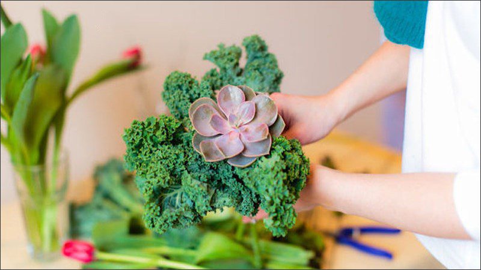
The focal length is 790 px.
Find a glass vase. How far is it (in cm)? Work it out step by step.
Location: (44, 206)
Edges: (42, 164), (45, 260)
Size in pixels = √((45 - 42)² + (260 - 164)²) = 96 px
Physical size ≈ 19.1 cm
Depth = focal length × physical size / size in pixels = 790 × 19.1 / 96 = 157.2 cm
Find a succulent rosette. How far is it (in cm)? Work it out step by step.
Location: (234, 125)
Edges: (196, 131), (282, 120)
Size in pixels = √((282 - 196)² + (131 - 120)²) = 87 px
Physical size ≈ 12.0 cm
Depth = focal length × physical size / size in pixels = 790 × 12.0 / 87 = 109.0 cm
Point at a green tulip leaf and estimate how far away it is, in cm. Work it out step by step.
Location: (44, 105)
Edges: (32, 160), (56, 65)
Size in pixels = √((56 - 32)² + (160 - 65)²) = 98 px
Physical size ≈ 18.4 cm
Depth = focal length × physical size / size in pixels = 790 × 18.4 / 98 = 148.3 cm
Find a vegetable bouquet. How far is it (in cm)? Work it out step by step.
Location: (219, 145)
Edges: (163, 231), (273, 55)
Size in pixels = √((273 - 163)² + (231 - 55)²) = 208 px
Physical size ≈ 28.7 cm
Depth = focal length × physical size / size in pixels = 790 × 28.7 / 208 = 109.0 cm
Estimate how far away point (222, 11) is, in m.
2.054
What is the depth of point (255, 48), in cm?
125.2
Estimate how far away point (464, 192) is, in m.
0.993
